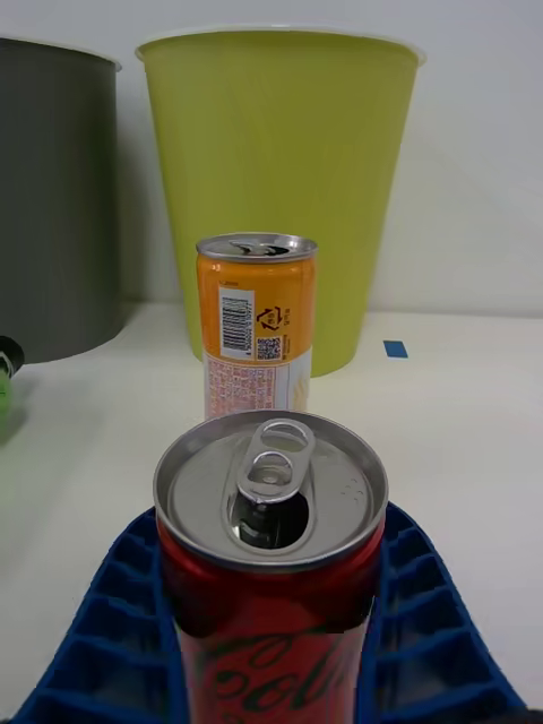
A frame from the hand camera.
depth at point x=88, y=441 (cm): 28
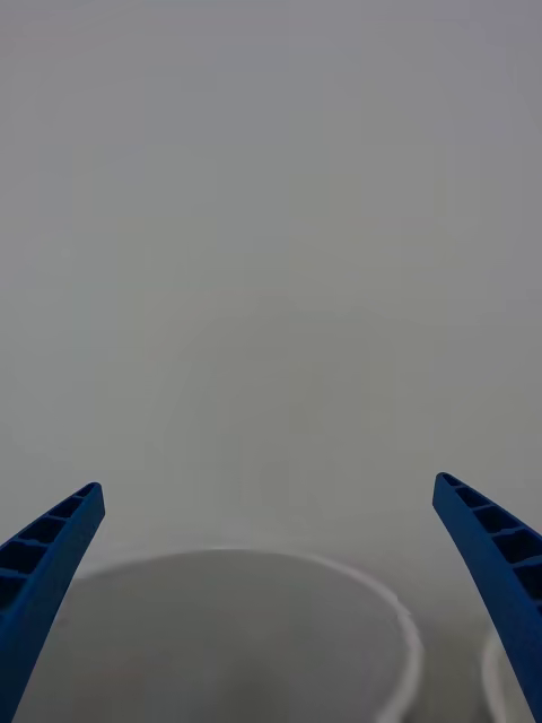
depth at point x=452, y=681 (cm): 26
